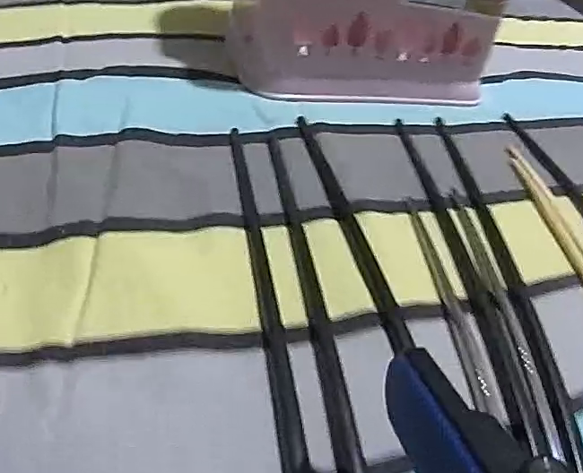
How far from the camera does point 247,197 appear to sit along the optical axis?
0.21 meters

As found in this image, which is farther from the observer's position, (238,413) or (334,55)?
(334,55)

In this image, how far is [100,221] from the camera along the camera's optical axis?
7.55 inches

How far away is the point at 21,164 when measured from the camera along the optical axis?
20.4 centimetres

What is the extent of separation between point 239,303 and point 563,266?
0.14 metres

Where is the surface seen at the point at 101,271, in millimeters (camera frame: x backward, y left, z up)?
(-177, 63, -12)

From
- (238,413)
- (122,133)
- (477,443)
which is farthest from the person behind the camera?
(122,133)

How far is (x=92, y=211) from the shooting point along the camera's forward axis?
7.64 inches

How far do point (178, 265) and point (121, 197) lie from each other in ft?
0.13

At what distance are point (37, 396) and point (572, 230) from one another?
0.23 metres

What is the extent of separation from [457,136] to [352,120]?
0.06 meters

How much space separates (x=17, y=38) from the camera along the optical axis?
0.27 meters

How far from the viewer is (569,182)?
10.40 inches

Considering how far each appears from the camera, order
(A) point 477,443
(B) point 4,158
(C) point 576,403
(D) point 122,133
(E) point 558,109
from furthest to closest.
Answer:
(E) point 558,109, (D) point 122,133, (B) point 4,158, (C) point 576,403, (A) point 477,443

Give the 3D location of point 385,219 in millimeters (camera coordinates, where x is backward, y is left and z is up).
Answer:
(-220, -38, 7)

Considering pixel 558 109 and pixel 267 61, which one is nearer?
pixel 267 61

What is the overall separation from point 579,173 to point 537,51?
0.15 metres

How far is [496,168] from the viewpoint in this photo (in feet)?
0.85

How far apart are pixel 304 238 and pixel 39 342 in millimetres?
100

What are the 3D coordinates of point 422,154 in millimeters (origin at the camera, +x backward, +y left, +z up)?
(-256, -63, 38)

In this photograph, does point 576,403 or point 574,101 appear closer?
point 576,403

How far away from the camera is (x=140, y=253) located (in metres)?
0.18

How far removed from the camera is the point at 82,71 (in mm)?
257
